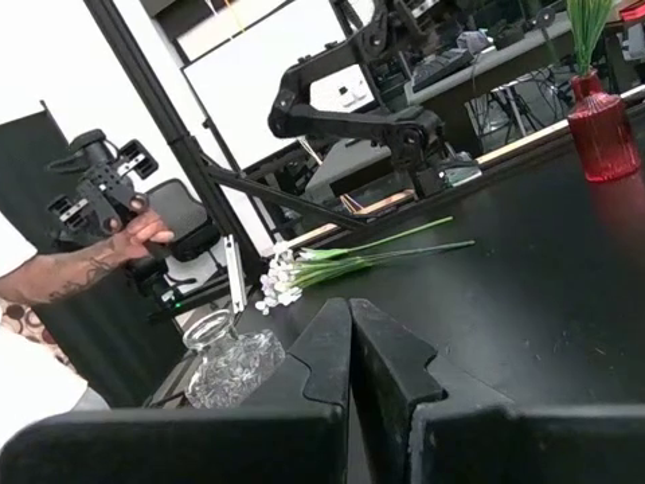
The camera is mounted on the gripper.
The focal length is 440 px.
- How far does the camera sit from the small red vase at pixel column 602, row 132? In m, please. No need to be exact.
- 0.50m
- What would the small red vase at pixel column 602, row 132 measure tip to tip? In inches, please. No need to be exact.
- 5in
